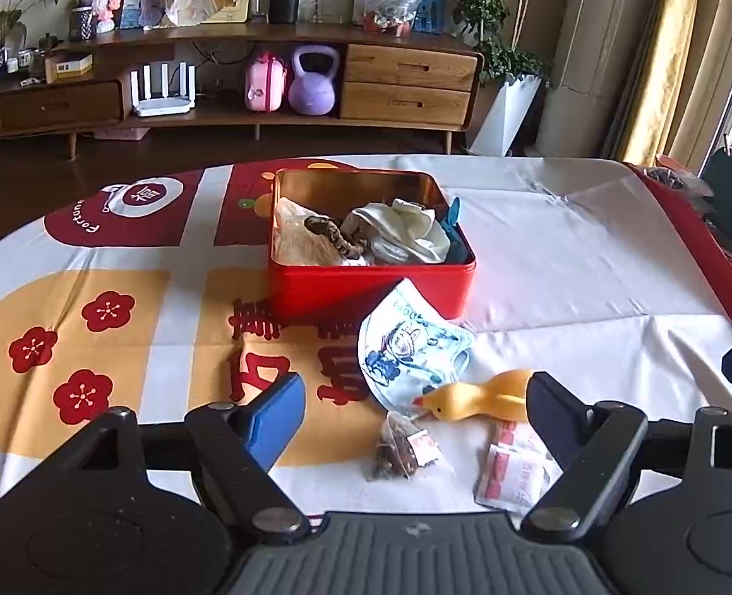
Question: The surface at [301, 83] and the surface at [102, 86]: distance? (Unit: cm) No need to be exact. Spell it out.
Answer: seventy-four centimetres

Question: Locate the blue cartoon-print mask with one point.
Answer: [408, 351]

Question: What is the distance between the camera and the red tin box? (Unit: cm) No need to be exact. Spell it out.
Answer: thirty-eight centimetres

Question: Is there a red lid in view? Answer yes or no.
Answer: no

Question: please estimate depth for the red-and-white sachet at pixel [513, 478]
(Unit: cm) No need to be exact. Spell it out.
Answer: thirty centimetres

